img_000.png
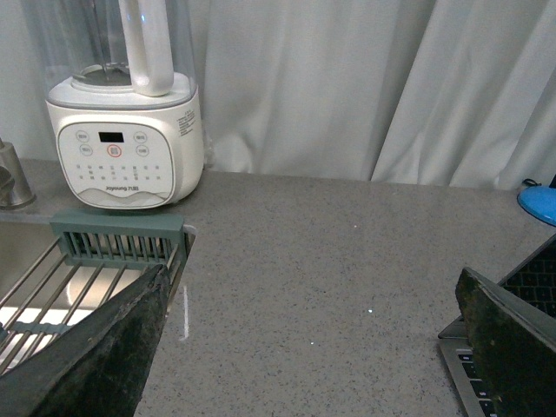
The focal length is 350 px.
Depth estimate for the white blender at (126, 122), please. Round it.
44 cm

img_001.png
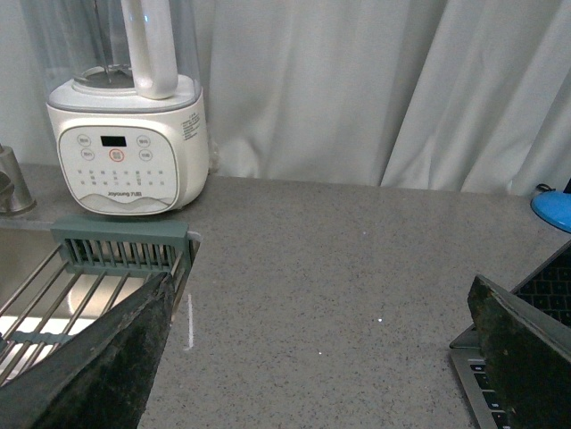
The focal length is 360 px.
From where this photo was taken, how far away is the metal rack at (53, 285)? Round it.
51 cm

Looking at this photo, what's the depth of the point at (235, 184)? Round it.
66 cm

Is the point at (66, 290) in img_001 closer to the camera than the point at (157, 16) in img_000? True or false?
False

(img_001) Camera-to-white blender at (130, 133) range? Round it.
45 cm

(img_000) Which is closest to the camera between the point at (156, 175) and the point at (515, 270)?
The point at (515, 270)

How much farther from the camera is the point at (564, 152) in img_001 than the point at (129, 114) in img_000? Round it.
21 cm

